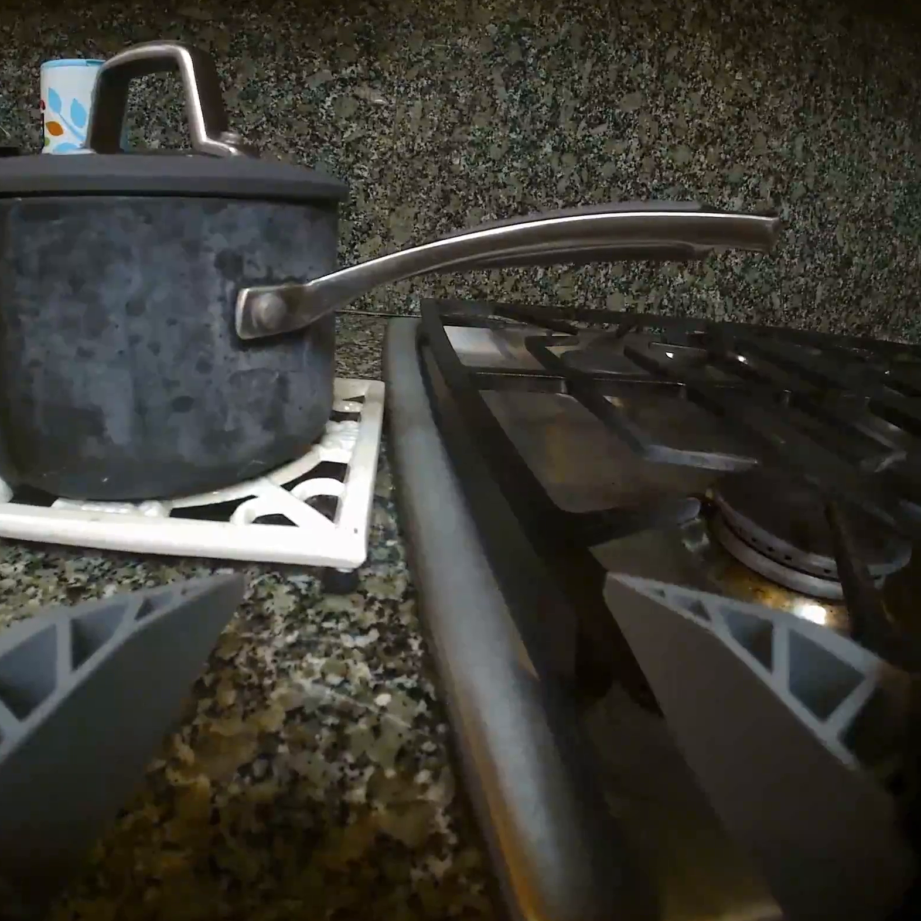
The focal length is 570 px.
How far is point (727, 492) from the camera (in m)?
0.24
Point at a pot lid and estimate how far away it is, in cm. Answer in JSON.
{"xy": [124, 174], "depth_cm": 13.8}
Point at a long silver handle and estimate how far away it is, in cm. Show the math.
Location: (609, 230)
Edges: (236, 304), (755, 215)
Apparent size = √((755 − 236)² + (304 − 215)²) = 527 px
Real size ≈ 15.8 cm
Distance = focal length × real size ÷ apparent size = 570 × 15.8 ÷ 527 = 17.1 cm
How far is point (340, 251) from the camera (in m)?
0.57
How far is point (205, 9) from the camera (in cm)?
47.5
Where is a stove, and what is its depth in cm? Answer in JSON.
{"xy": [640, 477], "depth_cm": 23.1}
